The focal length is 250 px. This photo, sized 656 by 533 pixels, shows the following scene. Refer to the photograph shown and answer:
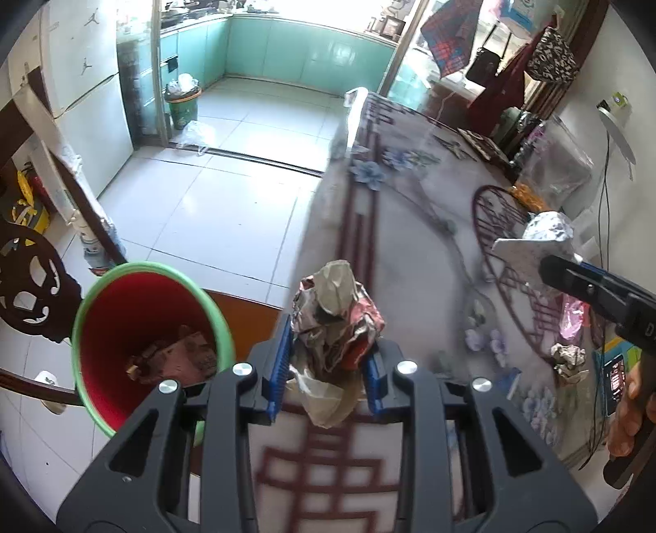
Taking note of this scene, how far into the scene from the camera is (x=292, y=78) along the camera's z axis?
2.104 m

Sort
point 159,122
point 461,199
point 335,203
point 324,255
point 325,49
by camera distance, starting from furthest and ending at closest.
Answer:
point 325,49 > point 159,122 > point 461,199 > point 335,203 > point 324,255

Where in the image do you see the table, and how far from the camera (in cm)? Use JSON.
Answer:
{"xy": [410, 230], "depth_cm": 31.7}

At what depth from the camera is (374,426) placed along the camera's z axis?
182 mm

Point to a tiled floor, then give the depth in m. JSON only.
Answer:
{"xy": [197, 205], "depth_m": 1.138}

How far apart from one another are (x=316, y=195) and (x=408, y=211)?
13.1cm

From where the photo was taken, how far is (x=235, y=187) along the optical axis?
4.115 feet

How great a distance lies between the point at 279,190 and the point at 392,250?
1133 millimetres

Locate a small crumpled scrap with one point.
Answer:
(568, 357)

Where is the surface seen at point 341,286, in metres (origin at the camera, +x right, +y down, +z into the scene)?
(0.006, 0.011, 0.095)

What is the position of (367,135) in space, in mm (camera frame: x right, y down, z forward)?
(76, -222, 421)

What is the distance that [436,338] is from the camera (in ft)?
0.796

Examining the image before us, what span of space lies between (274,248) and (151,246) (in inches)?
23.44

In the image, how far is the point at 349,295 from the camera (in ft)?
0.316

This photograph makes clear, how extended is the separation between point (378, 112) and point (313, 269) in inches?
17.14

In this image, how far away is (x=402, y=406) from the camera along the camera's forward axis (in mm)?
65

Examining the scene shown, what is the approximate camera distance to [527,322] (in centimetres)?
29.2

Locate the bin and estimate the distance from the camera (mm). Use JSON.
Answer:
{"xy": [144, 353], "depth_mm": 342}

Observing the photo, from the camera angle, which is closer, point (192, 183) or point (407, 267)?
point (407, 267)

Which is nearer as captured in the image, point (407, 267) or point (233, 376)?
point (233, 376)

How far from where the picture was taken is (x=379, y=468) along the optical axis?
16.0cm
